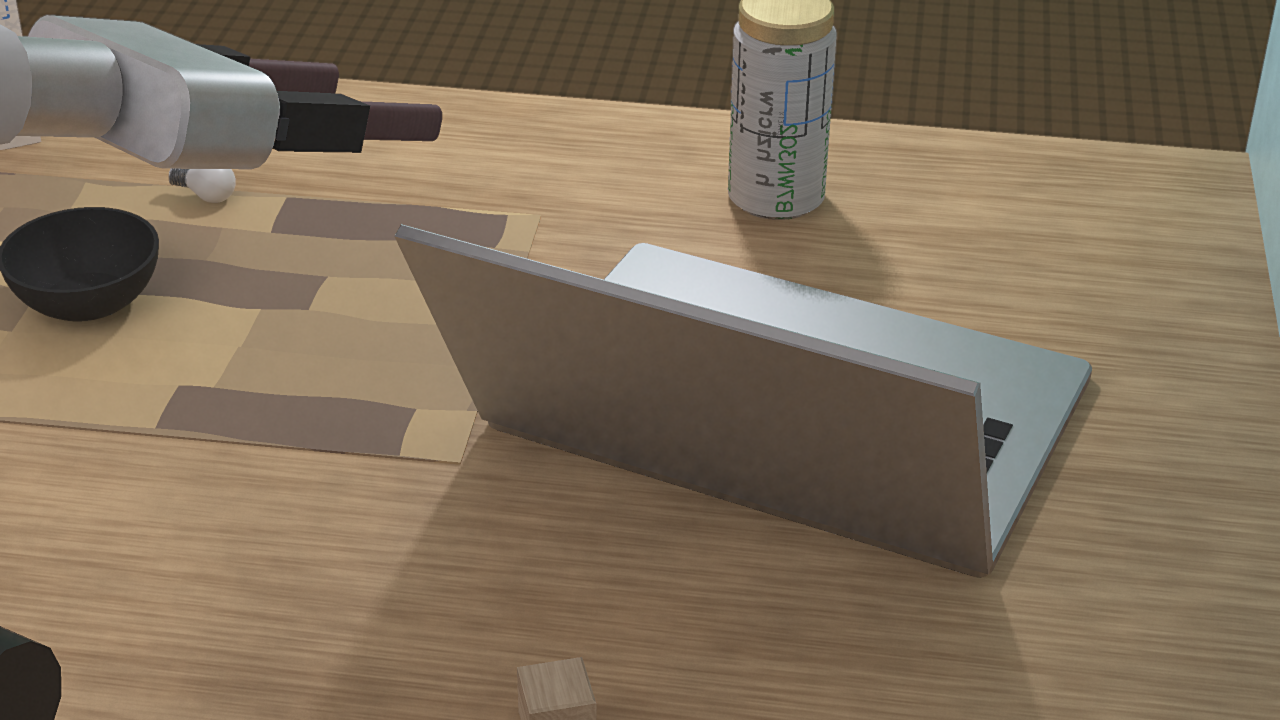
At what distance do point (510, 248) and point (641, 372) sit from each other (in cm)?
33.2

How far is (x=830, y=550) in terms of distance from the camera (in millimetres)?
1172

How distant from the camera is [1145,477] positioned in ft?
4.027

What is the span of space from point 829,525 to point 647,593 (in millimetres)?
114

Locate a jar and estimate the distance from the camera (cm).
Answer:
(781, 106), 139.6 cm

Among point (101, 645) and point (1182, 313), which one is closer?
point (101, 645)

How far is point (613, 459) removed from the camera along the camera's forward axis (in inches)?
48.19

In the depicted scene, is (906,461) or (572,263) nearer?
(906,461)

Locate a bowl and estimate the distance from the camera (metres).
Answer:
(80, 261), 1.383 metres

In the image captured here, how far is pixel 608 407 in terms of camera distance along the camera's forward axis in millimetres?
1164

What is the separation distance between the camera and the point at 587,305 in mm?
1068

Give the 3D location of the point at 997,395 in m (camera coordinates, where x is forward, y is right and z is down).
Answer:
(1.271, 0.217, 0.022)

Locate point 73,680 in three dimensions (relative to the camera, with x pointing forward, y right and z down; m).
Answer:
(1.083, -0.293, 0.166)

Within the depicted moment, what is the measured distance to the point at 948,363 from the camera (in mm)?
1298

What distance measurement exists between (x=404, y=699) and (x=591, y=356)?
0.205 m

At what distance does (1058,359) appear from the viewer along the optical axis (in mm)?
1302

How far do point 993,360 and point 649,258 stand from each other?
241 millimetres

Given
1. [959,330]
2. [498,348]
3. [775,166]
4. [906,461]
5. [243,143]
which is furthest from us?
[775,166]

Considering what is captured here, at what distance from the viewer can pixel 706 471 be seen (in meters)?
1.184
